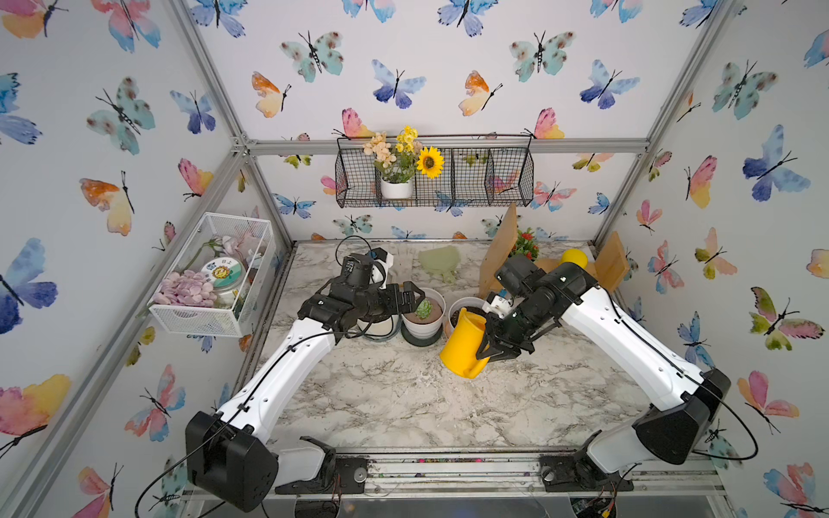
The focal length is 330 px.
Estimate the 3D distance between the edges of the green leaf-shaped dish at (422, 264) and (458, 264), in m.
0.132
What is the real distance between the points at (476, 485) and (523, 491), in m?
0.107
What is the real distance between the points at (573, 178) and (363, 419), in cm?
95.4
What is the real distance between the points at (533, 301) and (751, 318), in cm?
50.7
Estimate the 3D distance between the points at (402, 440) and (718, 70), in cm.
114.0
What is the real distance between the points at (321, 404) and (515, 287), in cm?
60.9
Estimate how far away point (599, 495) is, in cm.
72.7
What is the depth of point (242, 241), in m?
0.802
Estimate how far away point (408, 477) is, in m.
0.763
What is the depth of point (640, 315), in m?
1.028
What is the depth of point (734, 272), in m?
0.702
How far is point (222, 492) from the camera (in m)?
0.413
